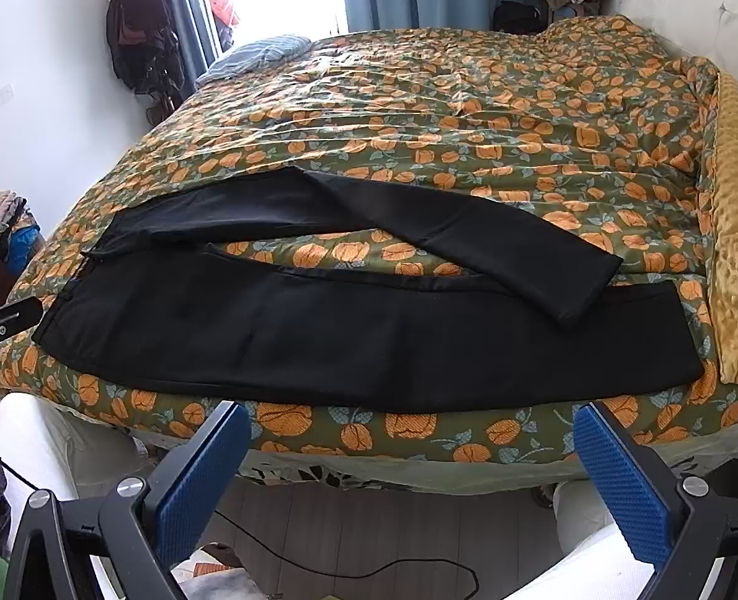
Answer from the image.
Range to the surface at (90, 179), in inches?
~75.2 inches
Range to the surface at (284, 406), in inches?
~13.8 inches
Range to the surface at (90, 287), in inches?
~20.1 inches
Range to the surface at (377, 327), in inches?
~15.2 inches
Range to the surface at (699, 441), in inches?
~10.4 inches
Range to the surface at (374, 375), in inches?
~13.8 inches
